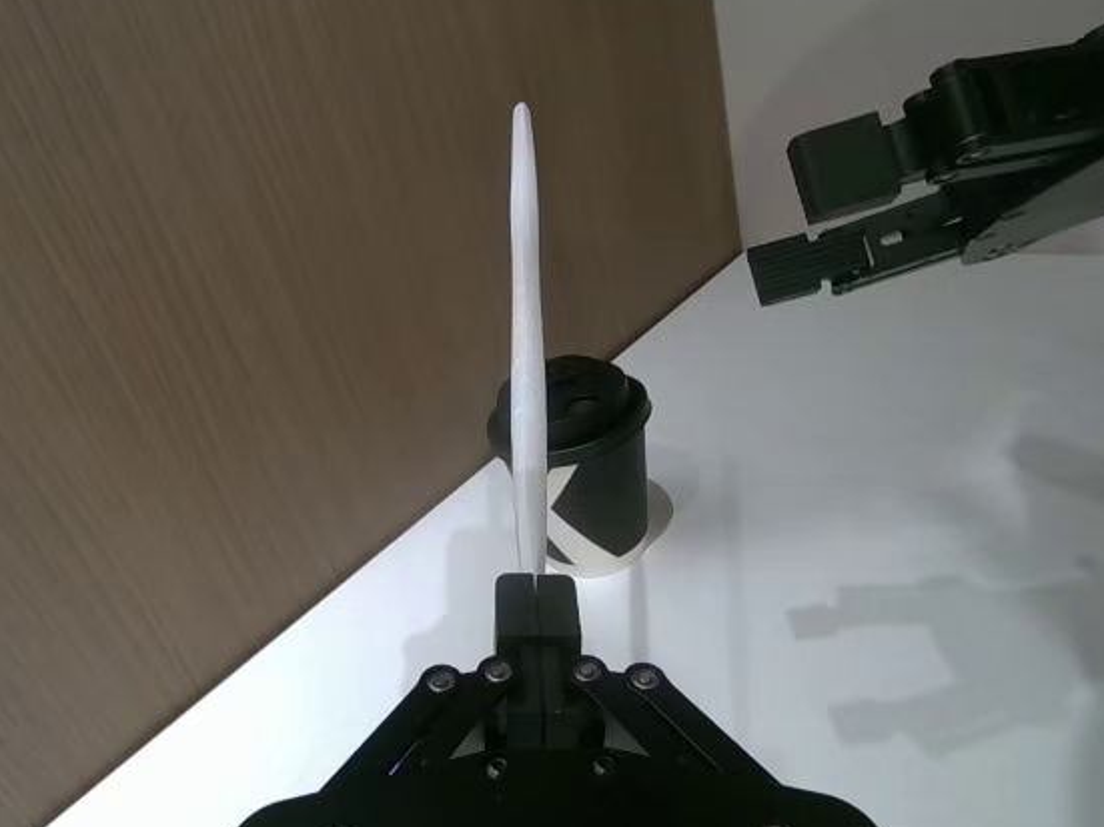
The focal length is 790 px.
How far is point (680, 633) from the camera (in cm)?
40.5
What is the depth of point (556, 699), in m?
0.152
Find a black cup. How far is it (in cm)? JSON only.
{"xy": [598, 407], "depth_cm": 40.6}
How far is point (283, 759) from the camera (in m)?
0.395
